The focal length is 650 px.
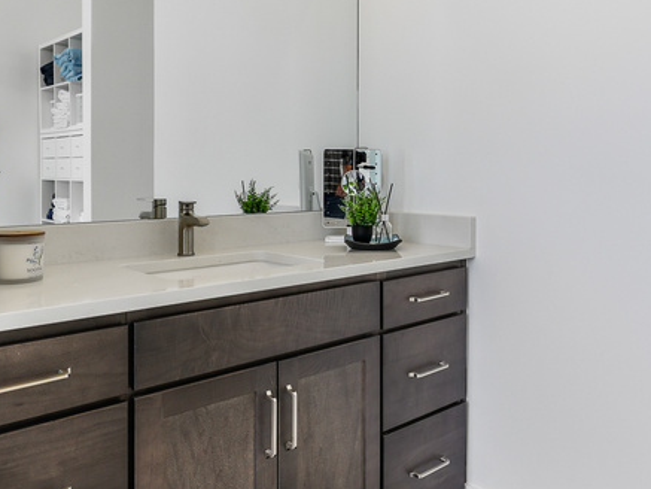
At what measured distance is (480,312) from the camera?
6.85 feet

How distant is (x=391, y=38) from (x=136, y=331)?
141 cm

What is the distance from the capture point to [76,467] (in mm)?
1353

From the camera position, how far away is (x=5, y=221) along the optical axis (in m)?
1.79

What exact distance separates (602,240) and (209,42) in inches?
54.1

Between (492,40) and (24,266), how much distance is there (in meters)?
1.41

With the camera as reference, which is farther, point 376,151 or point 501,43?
point 376,151

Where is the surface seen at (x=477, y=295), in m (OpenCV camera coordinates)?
(0.50, 0.16, 2.09)

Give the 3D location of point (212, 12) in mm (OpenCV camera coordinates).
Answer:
(-358, -763, 2124)

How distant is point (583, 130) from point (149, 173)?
128 cm

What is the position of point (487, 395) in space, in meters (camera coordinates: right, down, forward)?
(0.53, 0.48, 2.09)

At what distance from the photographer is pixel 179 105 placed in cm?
208

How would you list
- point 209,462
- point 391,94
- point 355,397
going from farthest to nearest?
point 391,94, point 355,397, point 209,462

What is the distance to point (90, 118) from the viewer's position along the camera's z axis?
1.90 meters

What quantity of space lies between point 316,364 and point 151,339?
46cm

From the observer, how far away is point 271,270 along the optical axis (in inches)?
72.9

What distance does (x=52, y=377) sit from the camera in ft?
4.26

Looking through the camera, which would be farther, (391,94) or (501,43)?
(391,94)

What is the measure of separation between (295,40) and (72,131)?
0.84m

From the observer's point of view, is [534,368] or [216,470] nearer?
[216,470]

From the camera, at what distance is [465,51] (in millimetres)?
2020

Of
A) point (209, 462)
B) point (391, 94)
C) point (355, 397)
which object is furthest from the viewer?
point (391, 94)

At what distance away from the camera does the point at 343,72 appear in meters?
2.40
